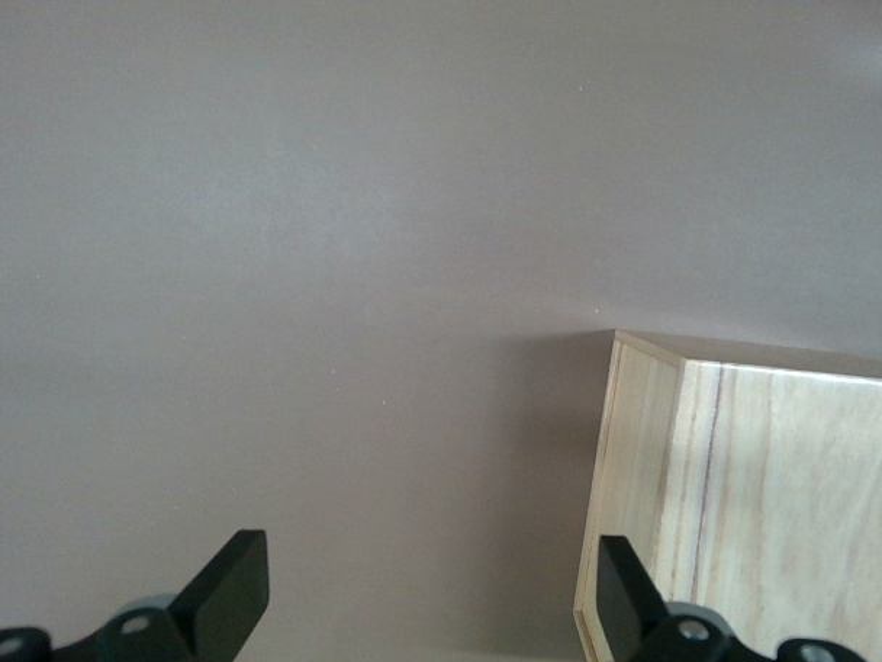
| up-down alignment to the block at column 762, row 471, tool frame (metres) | 0.05 down |
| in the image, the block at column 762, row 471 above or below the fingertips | above |
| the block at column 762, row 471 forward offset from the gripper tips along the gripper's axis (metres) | 0.26 |
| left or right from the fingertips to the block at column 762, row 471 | right |
